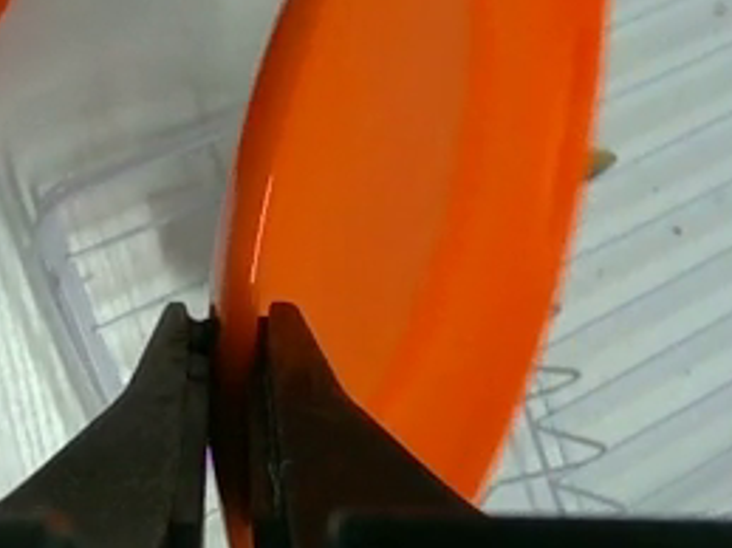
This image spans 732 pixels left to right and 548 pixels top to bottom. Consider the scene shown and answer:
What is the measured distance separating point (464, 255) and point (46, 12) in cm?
25.5

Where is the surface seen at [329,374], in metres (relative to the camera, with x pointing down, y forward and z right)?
(0.010, 0.118, -0.004)

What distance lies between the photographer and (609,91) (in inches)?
20.78

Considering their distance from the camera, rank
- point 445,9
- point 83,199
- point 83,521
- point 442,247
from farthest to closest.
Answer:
point 83,199 > point 442,247 > point 445,9 > point 83,521

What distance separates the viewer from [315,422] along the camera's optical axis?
10.4 centimetres

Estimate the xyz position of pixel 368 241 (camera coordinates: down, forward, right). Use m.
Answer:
(-0.006, 0.197, 0.000)

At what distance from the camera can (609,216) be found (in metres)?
0.540

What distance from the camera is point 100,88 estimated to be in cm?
43.0

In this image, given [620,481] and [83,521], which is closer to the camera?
[83,521]

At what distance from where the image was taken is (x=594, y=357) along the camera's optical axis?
0.549 metres

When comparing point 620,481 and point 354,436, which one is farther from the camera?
point 620,481

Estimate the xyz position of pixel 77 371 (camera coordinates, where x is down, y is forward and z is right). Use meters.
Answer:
(0.039, 0.446, -0.116)

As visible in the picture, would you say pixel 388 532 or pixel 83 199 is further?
pixel 83 199

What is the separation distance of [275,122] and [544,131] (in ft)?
0.364

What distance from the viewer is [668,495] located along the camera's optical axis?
58.0cm

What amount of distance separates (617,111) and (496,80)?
12.95 inches

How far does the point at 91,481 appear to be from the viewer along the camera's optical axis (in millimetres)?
89

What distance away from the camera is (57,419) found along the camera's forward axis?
446 millimetres

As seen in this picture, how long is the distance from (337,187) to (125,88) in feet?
0.899

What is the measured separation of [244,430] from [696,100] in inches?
18.30

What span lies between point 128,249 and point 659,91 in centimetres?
26.4

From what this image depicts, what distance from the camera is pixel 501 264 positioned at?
9.22 inches

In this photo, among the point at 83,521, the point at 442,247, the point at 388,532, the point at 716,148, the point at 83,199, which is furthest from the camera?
the point at 716,148
